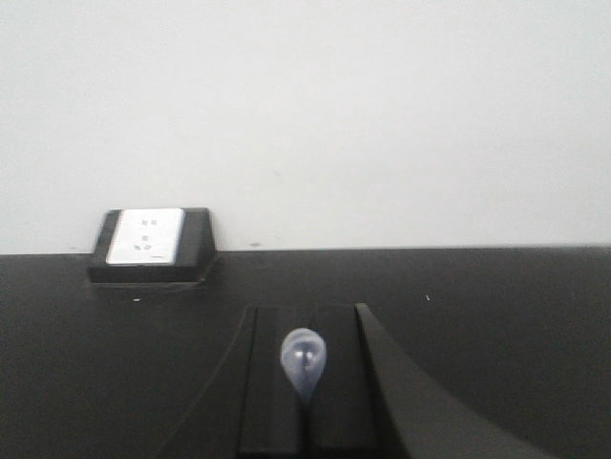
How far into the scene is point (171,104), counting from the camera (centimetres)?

Close to 62 cm.

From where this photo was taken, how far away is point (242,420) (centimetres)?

About 8 cm.

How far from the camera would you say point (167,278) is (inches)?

I'd say 24 in.

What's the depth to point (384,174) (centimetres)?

Point (384,174) sits about 63 cm away.

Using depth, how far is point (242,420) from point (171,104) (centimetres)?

About 59 cm, straight-line.

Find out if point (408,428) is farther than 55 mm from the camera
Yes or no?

yes

